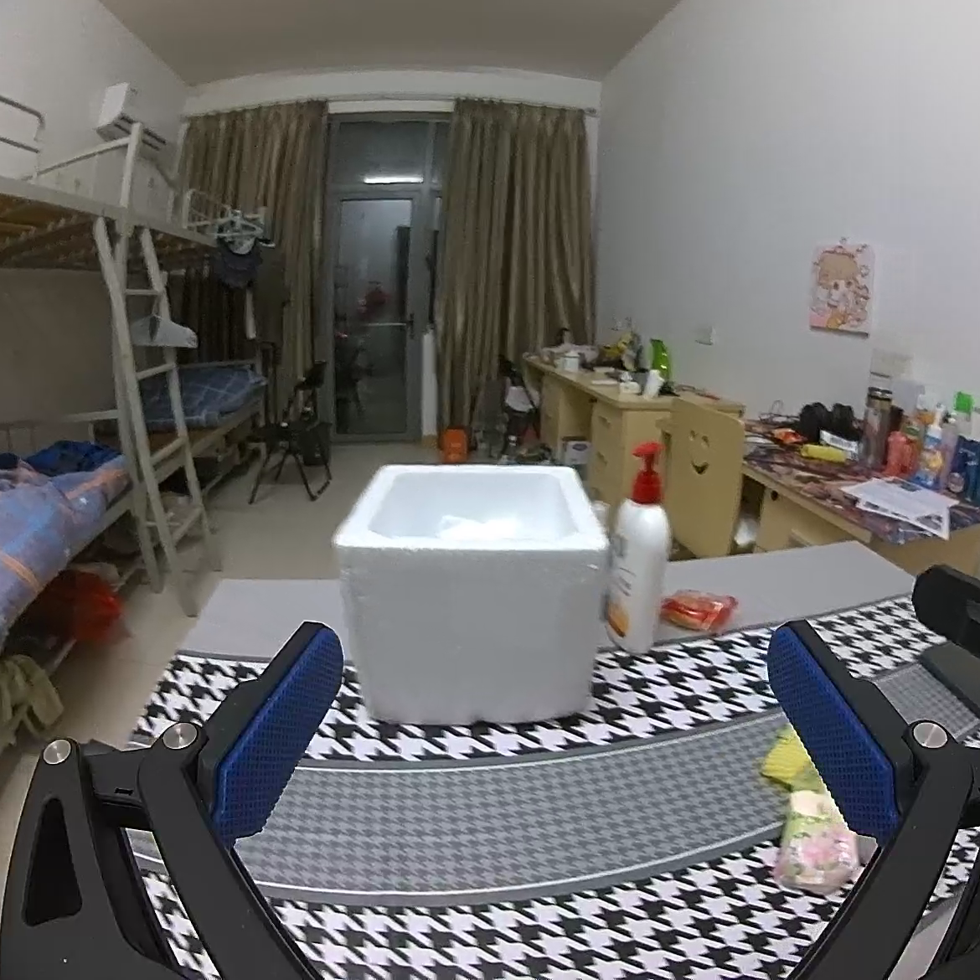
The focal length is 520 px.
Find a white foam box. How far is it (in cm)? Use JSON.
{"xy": [472, 573], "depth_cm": 31.4}
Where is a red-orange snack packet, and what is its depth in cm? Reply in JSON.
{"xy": [696, 611], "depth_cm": 50.1}
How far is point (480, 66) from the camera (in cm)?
302.9
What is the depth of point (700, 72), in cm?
199.9
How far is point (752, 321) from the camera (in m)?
1.949
